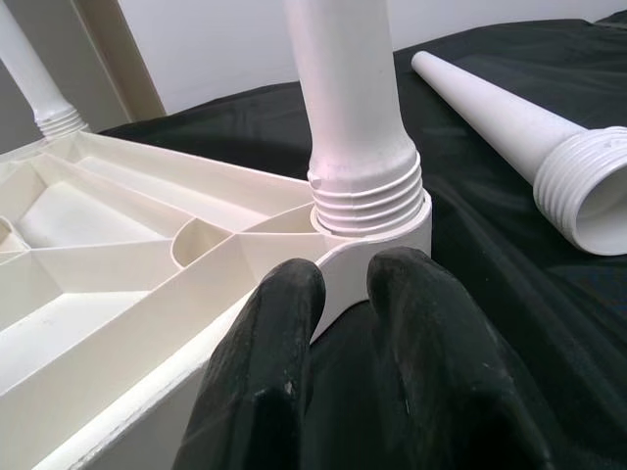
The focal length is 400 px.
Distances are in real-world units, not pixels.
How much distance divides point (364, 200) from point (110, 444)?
10.7 cm

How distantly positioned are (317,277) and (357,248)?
65 millimetres

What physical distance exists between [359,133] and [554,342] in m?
0.101

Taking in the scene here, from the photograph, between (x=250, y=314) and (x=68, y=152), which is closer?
(x=250, y=314)

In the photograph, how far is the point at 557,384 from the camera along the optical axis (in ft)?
0.412

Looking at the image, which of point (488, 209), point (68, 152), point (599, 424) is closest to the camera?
point (599, 424)

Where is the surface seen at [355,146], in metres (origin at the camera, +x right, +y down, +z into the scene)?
(0.016, -0.030, 0.143)

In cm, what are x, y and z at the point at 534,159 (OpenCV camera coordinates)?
(11.5, -3.6, 20.2)

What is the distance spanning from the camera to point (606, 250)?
0.161 metres

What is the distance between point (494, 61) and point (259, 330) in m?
0.508

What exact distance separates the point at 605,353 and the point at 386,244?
0.081 m

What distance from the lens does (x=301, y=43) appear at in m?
0.131

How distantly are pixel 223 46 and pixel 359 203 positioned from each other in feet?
1.486

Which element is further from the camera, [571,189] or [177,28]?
[177,28]

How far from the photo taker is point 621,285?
0.153 m

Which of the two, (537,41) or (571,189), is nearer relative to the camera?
(571,189)

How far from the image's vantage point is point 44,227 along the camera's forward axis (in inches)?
12.61

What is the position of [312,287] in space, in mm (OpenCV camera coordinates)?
(0, 12, 83)

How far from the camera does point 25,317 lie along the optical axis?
222 mm

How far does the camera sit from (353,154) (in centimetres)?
14.4

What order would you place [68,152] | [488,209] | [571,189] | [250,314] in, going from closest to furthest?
[250,314] → [571,189] → [488,209] → [68,152]

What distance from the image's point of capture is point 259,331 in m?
0.065

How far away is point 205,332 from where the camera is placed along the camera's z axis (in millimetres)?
145
